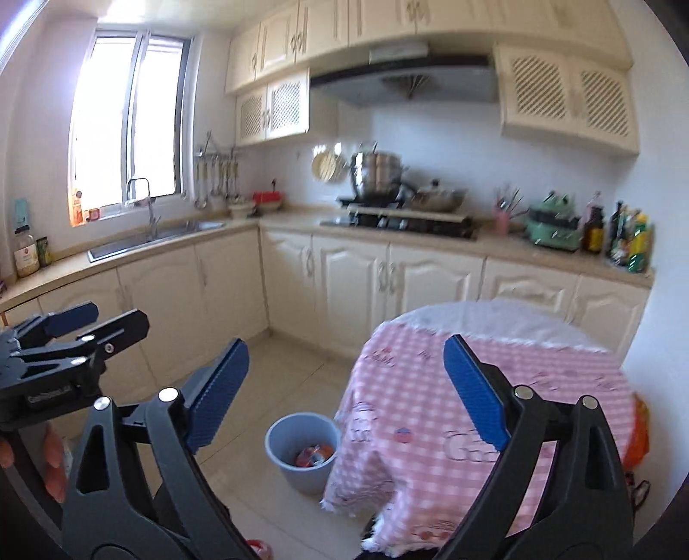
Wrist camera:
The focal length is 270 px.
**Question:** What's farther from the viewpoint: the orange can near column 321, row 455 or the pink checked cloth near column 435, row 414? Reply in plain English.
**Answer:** Seen from the camera, of the orange can near column 321, row 455 and the pink checked cloth near column 435, row 414 the further one is the orange can.

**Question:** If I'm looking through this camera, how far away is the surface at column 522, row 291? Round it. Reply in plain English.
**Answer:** From the lens, the surface at column 522, row 291 is about 34 inches away.

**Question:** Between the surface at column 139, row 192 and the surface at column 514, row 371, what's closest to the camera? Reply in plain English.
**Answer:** The nearer to the camera, of the surface at column 139, row 192 and the surface at column 514, row 371, is the surface at column 514, row 371.

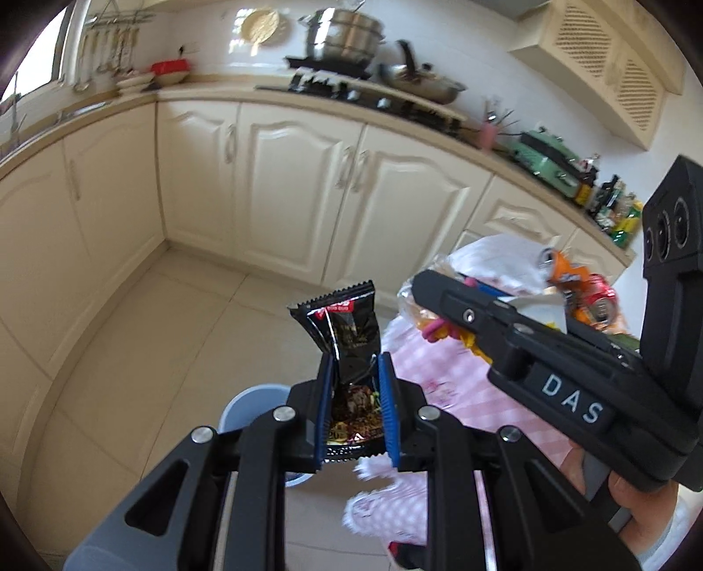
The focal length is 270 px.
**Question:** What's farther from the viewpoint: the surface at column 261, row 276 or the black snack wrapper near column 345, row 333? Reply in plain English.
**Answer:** Seen from the camera, of the surface at column 261, row 276 and the black snack wrapper near column 345, row 333 the further one is the surface at column 261, row 276.

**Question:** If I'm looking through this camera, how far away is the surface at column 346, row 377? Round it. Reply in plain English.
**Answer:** From the lens, the surface at column 346, row 377 is about 5 inches away.

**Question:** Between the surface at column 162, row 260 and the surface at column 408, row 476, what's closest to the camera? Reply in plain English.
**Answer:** The nearer to the camera, of the surface at column 162, row 260 and the surface at column 408, row 476, is the surface at column 408, row 476.

